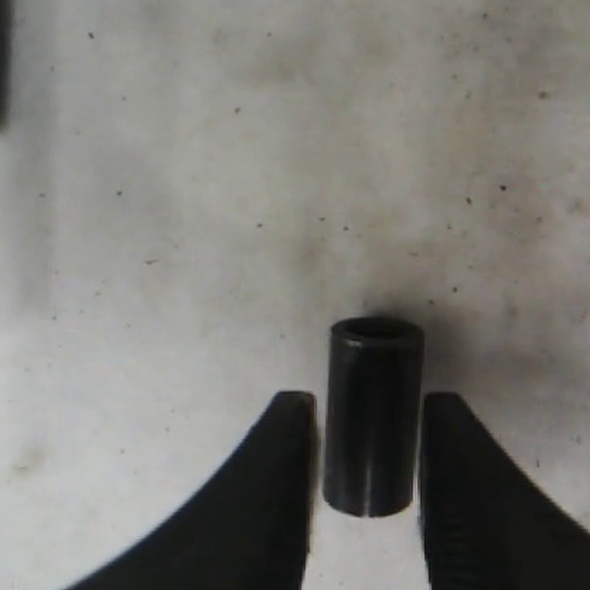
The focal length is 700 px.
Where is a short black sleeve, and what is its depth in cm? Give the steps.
Location: (377, 361)
Edges: (367, 517), (378, 318)
Size in the image = sqrt((378 - 367)^2 + (517 - 318)^2) = 199 px
True size: about 3.7 cm
Distance from the camera = focal length * true size / size in the image = 700 * 3.7 / 199 = 13.0 cm
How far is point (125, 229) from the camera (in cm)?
15.2
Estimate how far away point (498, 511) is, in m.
0.079
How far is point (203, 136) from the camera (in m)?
0.145
